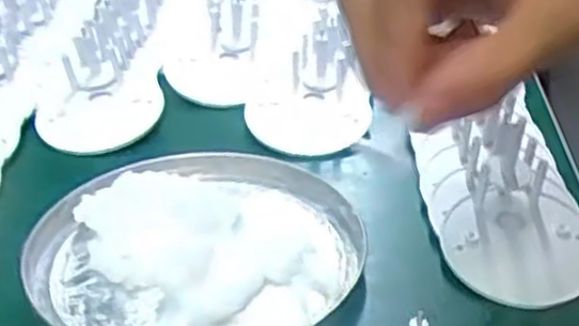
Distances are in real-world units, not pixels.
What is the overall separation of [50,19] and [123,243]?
0.797ft

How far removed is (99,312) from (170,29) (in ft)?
0.91

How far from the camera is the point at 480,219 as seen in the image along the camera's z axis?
0.32m

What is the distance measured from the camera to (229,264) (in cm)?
30.8

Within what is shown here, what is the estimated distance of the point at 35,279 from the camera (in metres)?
0.31

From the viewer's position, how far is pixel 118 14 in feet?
1.49

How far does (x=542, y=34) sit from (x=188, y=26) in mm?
340

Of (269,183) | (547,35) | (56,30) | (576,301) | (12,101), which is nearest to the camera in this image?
(547,35)

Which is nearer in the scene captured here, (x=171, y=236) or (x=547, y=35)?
(x=547, y=35)

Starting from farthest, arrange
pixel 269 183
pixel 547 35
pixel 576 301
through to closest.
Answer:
pixel 269 183
pixel 576 301
pixel 547 35

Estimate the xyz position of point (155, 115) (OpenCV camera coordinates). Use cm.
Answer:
(-6.8, -2.4, 40.9)

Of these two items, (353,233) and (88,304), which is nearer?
(88,304)

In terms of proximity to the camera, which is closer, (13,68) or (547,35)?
(547,35)

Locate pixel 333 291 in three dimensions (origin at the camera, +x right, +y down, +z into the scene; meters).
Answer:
(0.017, 0.049, 0.302)

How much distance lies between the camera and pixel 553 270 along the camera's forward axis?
0.30 m

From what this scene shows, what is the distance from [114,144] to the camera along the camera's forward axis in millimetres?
396

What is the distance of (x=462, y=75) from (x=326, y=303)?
107 millimetres

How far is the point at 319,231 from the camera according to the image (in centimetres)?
33.3

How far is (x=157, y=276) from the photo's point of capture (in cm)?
30.5

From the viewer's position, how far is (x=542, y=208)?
32.5cm

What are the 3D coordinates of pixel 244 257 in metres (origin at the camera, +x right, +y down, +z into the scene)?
(-0.018, 0.037, 0.313)

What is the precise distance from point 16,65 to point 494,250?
10.75 inches

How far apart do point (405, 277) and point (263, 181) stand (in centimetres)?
8.6
